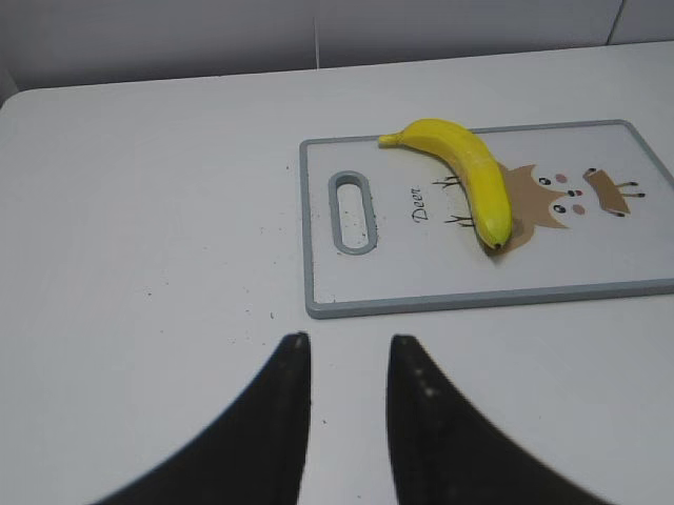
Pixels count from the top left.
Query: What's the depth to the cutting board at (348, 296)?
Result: 42.1 cm from the camera.
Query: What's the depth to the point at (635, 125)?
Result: 57.0 cm from the camera.
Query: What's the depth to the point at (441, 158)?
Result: 52.4 cm from the camera.
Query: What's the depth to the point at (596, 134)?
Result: 55.7 cm from the camera.
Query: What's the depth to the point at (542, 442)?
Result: 34.6 cm from the camera.
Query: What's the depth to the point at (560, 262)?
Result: 44.1 cm from the camera.
